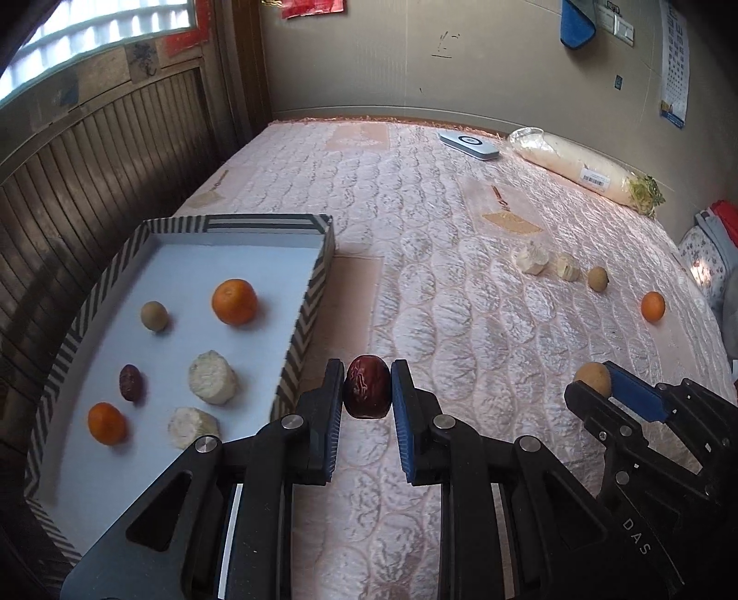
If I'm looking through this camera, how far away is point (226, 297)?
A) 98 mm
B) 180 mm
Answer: B
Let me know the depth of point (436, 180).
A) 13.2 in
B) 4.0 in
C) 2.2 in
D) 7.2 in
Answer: A
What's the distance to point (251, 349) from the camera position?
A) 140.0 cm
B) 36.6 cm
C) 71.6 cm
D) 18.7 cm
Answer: D
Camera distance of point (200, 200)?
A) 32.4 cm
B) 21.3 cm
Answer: A
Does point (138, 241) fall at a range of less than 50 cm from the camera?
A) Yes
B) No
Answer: A
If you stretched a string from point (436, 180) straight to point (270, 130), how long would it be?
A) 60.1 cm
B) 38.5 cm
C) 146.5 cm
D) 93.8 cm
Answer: B
